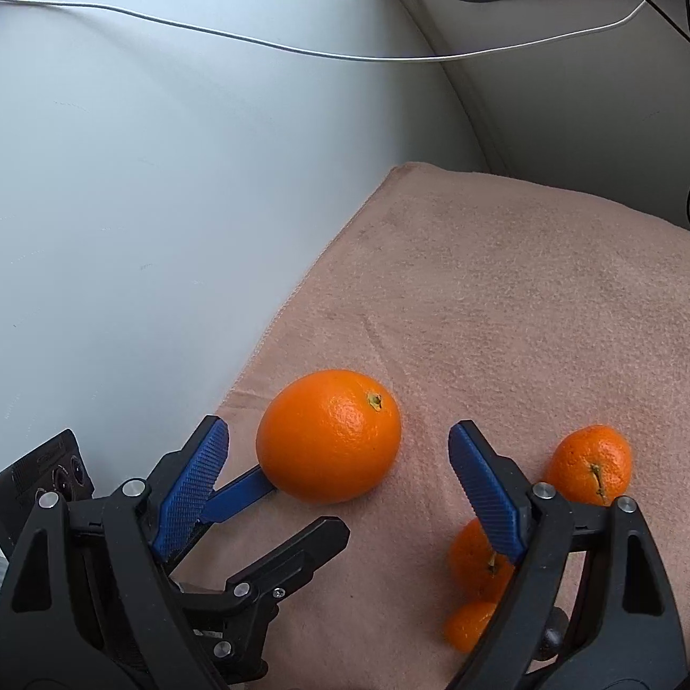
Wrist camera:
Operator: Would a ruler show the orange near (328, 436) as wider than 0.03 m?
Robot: yep
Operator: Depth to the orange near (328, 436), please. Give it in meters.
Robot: approximately 0.128 m
